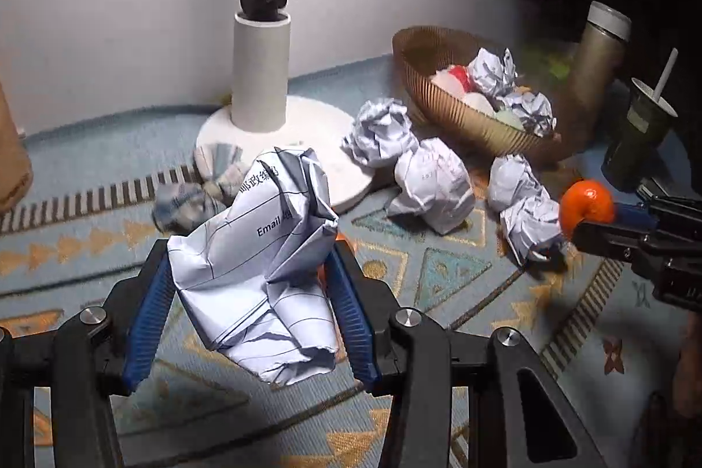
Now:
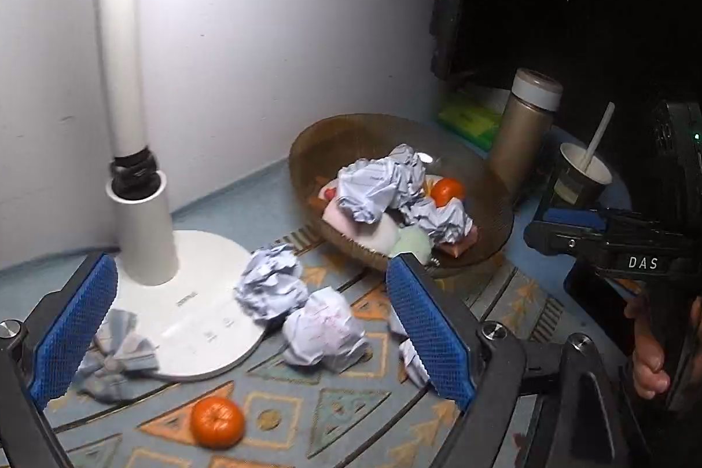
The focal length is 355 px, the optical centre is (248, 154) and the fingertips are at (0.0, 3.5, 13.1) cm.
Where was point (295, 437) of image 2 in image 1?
[402, 291]
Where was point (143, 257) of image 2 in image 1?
[256, 96]
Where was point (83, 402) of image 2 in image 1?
[169, 237]
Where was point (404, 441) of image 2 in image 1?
[506, 317]
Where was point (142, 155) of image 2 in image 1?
out of view
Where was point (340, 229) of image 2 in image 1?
[450, 91]
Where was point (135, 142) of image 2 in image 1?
out of view
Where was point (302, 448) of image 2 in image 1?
[410, 303]
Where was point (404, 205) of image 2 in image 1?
[499, 94]
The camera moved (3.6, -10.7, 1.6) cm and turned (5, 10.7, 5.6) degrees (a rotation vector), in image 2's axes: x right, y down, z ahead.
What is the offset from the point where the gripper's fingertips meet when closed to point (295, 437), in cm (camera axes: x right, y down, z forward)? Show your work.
In image 1: (402, 291)
Lens distortion: too large to triangulate
Estimated depth ≈ 20.0 cm
Right of the camera ≈ 3.5 cm
Down from the camera ≈ 20.9 cm
From the fingertips = (right, down, depth) − fingertips = (3.5, 20.9, 20.0) − (0.0, 3.5, 13.1) = (3.5, 17.4, 6.9) cm
If I closed now, would that point be between the fingertips? no
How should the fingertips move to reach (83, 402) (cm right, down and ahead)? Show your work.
In image 1: (169, 237)
Lens distortion: too large to triangulate
Estimated depth ≈ 20.7 cm
Right of the camera ≈ -13.0 cm
Down from the camera ≈ 19.5 cm
From the fingertips = (right, down, depth) − fingertips = (-13.0, 19.5, 20.7) − (0.0, 3.5, 13.1) = (-13.0, 16.0, 7.6) cm
If I closed now, would that point be between the fingertips? no
